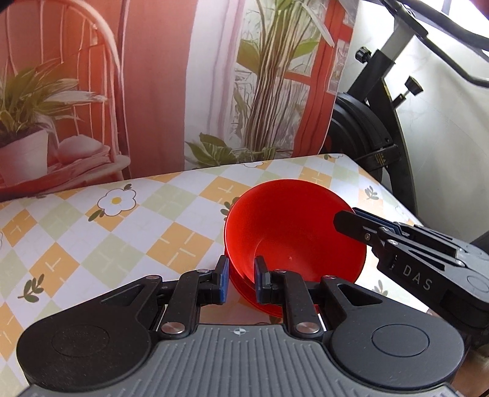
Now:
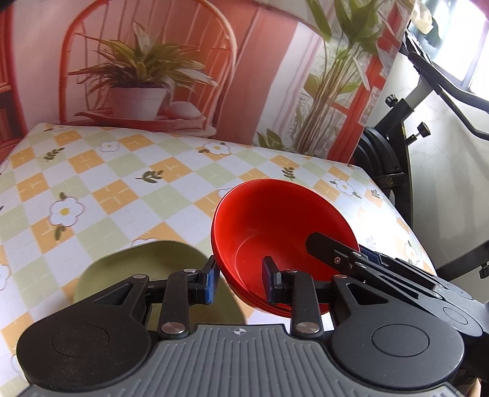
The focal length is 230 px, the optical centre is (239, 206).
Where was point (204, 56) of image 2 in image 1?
[72, 67]
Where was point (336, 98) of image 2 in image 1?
[289, 65]
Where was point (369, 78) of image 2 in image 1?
[330, 29]
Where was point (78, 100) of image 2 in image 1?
out of view
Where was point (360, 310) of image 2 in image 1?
on the gripper
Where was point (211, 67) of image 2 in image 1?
[88, 77]
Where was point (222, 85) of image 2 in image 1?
[112, 97]
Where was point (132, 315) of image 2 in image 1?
on the gripper
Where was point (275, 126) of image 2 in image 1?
[210, 126]
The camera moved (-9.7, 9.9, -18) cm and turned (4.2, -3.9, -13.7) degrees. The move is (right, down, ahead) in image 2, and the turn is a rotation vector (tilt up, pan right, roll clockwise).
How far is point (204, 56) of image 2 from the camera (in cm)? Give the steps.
Match in image 1: (72, 67)
Lens distortion: too large to triangulate
Depth ≈ 43.2 cm
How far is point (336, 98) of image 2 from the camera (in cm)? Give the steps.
Match in image 1: (289, 65)
Lens distortion: too large to triangulate
Depth ≈ 59.8 cm
